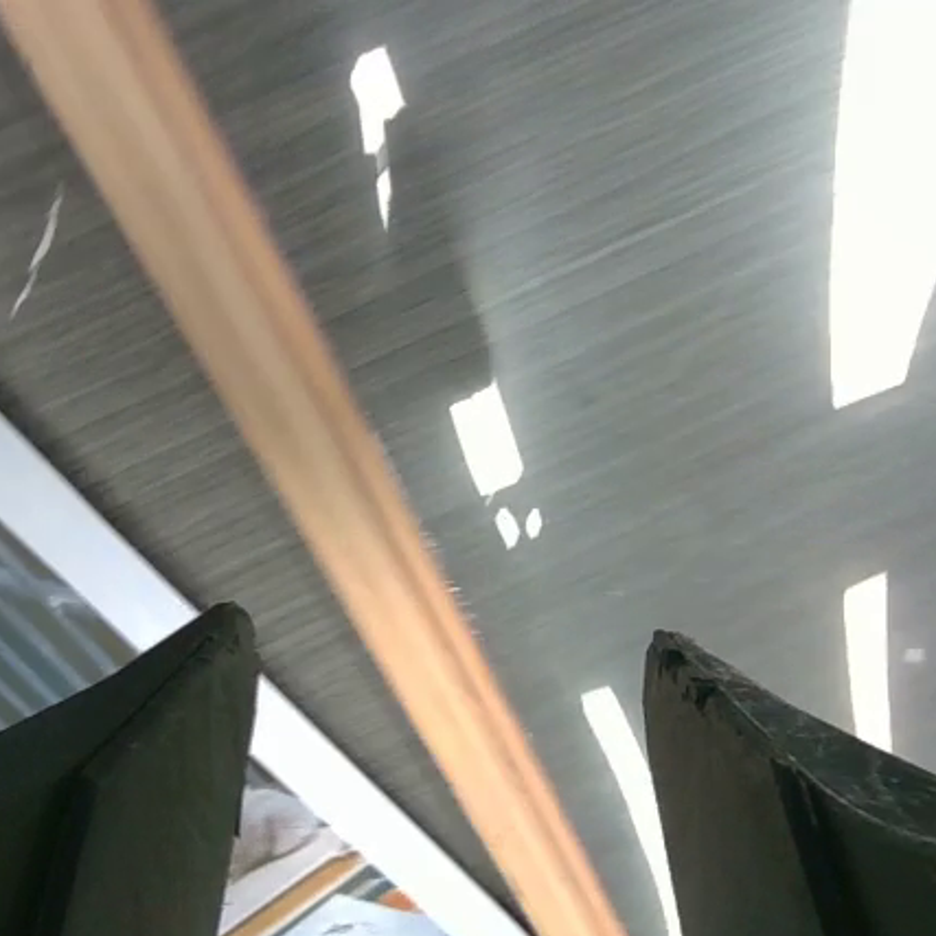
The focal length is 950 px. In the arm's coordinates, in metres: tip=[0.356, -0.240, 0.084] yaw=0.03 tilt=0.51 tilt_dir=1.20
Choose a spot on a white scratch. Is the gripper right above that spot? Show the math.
White scratch: pixel (49, 235)
Where the gripper would land: (388, 490)
Gap right in the image ≈ -0.062 m
Gap up in the image ≈ 0.057 m
Image right, in the arm's axes = (cos(yaw), sin(yaw)) = (cos(0.03), sin(0.03)) = (1.000, 0.030)
Image up, in the arm's axes = (-sin(yaw), cos(yaw)) = (-0.030, 1.000)
Move = gap right · image right + gap up · image up = -0.062 · (1.000, 0.030) + 0.057 · (-0.030, 1.000) = (-0.064, 0.055) m
Goal = tip + move = (0.356, -0.240) + (-0.064, 0.055) = (0.292, -0.185) m
Distance to move = √((-0.064)² + 0.055²) = 0.084 m
Lined up (within 0.02 m)? 0.084 ≥ 0.02, so no
